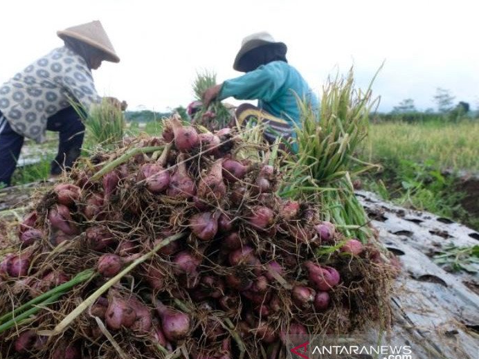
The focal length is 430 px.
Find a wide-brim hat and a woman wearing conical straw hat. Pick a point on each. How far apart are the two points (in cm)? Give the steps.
Wide-brim hat: at (92, 38), depth: about 253.8 cm
Woman wearing conical straw hat: at (44, 102), depth: about 247.8 cm
Gap in the image plane: about 47.4 cm
Depth gap = 253.8 - 247.8 = 6.0 cm
Total distance = sqrt(gap in the image plane^2 + depth gap^2) = sqrt(47.4^2 + 6.0^2) = 47.8 cm
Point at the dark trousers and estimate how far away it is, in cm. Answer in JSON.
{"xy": [12, 142], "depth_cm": 251.4}
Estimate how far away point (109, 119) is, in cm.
197.7
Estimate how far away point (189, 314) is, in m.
0.869
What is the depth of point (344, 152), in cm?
119.3
